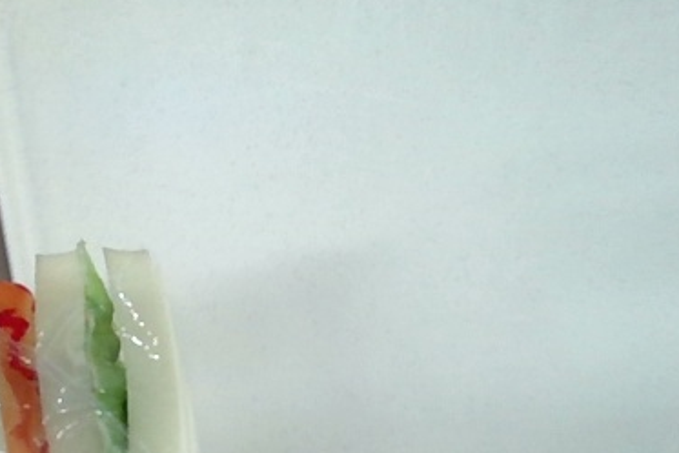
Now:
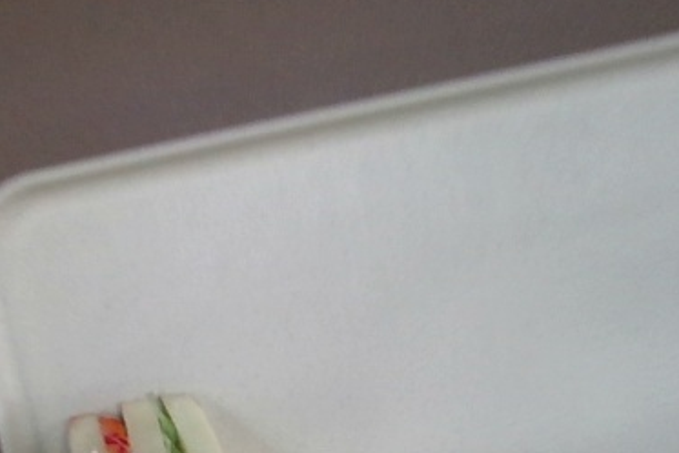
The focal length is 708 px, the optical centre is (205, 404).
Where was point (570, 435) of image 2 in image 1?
[576, 277]
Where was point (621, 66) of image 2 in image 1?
out of view
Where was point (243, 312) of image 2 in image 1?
[265, 108]
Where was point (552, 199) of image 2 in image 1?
[603, 19]
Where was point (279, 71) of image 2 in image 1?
out of view
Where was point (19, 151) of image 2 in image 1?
out of view
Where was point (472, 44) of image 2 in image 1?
out of view
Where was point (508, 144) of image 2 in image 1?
out of view
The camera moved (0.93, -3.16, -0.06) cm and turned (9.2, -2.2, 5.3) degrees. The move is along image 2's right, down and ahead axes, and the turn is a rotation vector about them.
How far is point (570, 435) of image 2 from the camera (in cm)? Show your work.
Match in image 1: (576, 277)
Lens distortion: small
Without the rotation = (576, 277) rotated by (-9.2, 2.2, -5.3) degrees = (595, 356)
Shift in y = 356 - 435 = -79 px
Pixels from centre = 356 - 404 = -48 px
Depth = (focal length * move down - pixels from centre * move ahead) / shift = (708 * (-3.16) - (-48) * (-0.06)) / (-79) = (-2237.28 - 2.88) / (-79) = -2240.16 / (-79) = 28.4 cm
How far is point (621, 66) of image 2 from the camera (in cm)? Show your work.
Match in image 1: out of view, so can't triangulate
Estimated depth: about 25.8 cm
